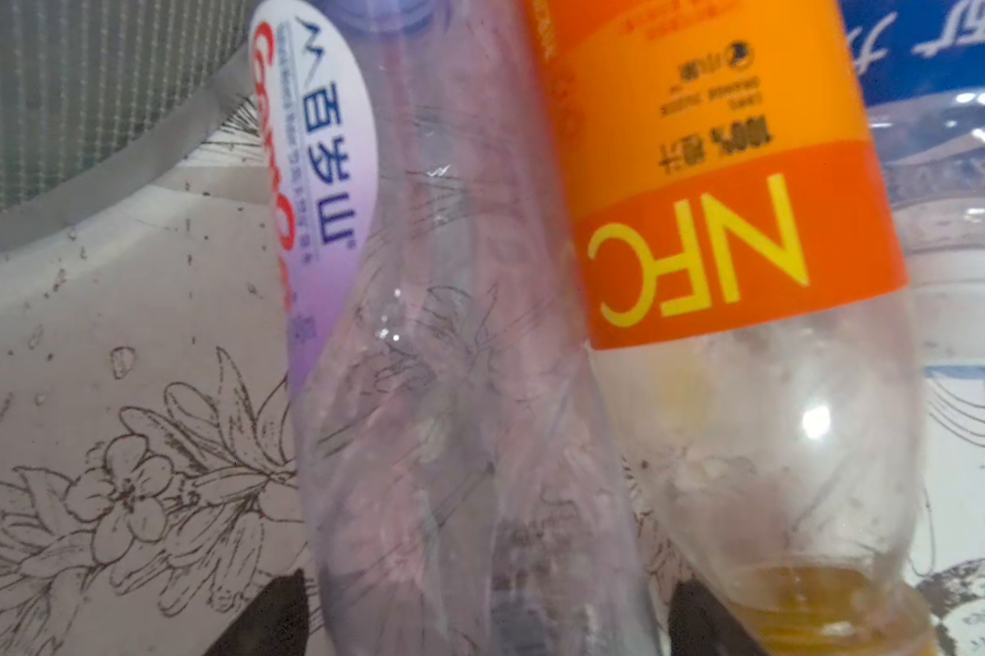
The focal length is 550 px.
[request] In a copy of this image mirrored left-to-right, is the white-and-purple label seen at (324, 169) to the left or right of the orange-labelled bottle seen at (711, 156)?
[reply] right
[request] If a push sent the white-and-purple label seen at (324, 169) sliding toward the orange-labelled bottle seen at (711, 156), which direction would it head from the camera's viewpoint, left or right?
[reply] right
